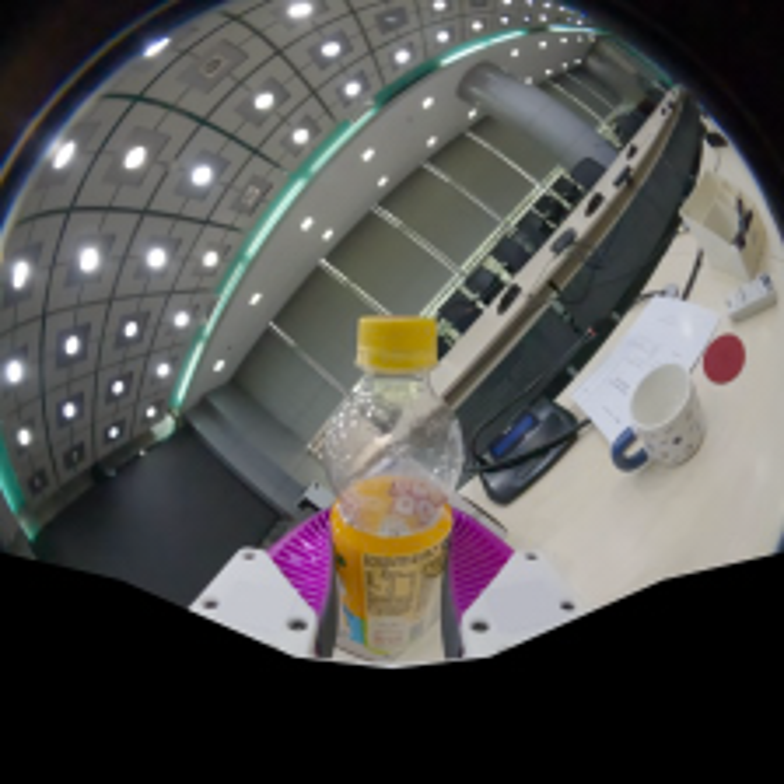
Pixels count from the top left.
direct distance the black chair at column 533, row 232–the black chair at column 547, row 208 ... 0.90 m.
